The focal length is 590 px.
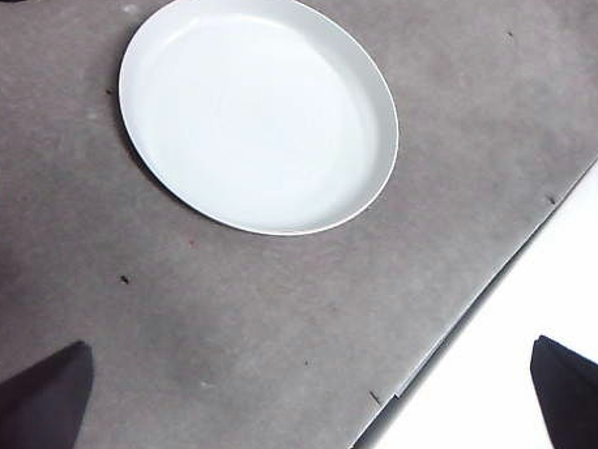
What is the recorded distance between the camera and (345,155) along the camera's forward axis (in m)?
0.408

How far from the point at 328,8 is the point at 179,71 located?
0.467 ft

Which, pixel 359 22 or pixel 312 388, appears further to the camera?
pixel 359 22

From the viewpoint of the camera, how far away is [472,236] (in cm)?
42.0

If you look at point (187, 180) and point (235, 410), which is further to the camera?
point (187, 180)

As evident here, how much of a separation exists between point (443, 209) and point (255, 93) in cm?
15.6

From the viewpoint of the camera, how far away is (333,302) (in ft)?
1.203

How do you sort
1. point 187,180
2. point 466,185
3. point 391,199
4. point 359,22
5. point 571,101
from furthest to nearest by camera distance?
point 571,101 → point 359,22 → point 466,185 → point 391,199 → point 187,180

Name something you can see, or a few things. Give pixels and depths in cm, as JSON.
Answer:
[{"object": "plate", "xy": [259, 108], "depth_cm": 39.9}]

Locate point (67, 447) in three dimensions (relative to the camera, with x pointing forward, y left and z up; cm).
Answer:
(11.4, 4.3, -4.2)

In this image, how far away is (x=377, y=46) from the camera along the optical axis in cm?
46.3

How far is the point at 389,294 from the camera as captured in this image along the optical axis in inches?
15.00

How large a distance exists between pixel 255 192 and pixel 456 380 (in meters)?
0.173

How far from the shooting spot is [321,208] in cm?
38.4

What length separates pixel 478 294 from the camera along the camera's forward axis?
40.2 centimetres

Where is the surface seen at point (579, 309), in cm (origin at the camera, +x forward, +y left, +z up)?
(42.6, -20.2, -6.2)

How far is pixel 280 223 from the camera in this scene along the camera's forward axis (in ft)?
1.211

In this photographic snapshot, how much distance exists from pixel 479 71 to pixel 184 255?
11.73 inches
